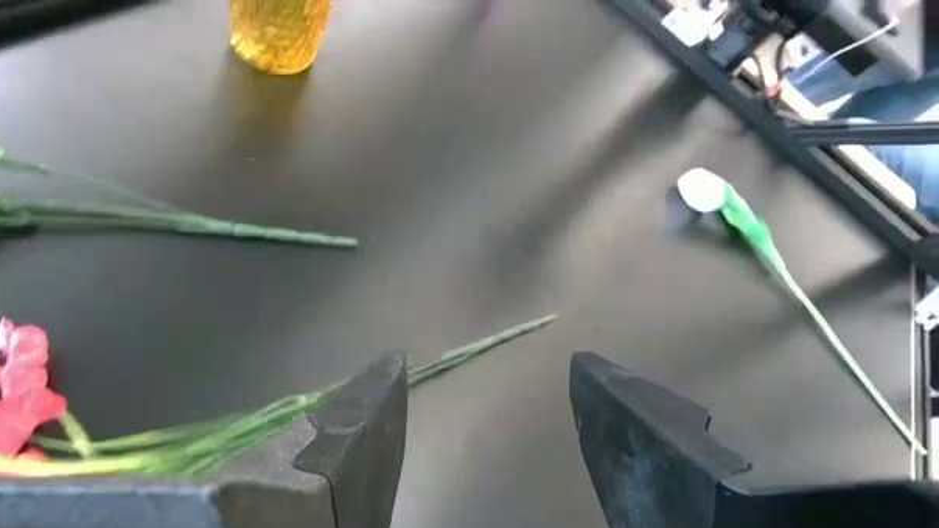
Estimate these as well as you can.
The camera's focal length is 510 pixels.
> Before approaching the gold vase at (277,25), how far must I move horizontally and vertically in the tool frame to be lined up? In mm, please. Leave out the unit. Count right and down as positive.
[-124, -104]
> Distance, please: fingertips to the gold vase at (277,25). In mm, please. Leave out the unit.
323
